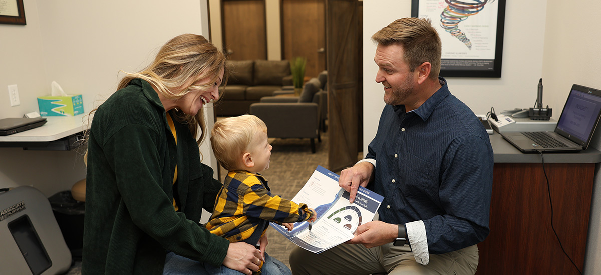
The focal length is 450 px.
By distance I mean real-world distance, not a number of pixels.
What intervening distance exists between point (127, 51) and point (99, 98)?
41 centimetres

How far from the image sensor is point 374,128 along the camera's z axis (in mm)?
2988

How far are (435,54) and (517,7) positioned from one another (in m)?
1.42

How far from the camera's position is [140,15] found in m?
2.94

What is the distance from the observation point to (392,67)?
5.45 feet

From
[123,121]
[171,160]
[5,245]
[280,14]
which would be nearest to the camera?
[123,121]

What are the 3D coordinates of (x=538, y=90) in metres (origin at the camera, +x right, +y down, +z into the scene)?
(1.33, -0.26, 2.51)

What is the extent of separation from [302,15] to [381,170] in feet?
27.0

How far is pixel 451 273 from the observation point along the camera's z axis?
163 centimetres

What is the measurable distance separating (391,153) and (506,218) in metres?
0.72

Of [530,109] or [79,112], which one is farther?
[79,112]

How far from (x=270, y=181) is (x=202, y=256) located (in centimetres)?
309

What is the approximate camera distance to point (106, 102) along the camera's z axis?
1349mm

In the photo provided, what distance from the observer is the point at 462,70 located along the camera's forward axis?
2828mm

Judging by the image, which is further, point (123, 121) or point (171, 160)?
point (171, 160)

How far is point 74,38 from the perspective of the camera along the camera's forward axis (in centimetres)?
305

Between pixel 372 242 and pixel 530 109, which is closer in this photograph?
pixel 372 242

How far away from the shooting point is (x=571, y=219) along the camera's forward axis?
2.03m

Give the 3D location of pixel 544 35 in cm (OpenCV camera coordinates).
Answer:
(148, -62, 273)

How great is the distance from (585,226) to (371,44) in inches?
60.9

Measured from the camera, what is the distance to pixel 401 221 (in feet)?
5.64

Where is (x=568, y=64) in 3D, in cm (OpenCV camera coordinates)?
(139, -38, 234)

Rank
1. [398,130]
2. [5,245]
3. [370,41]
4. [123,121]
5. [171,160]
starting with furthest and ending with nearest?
[370,41] → [5,245] → [398,130] → [171,160] → [123,121]
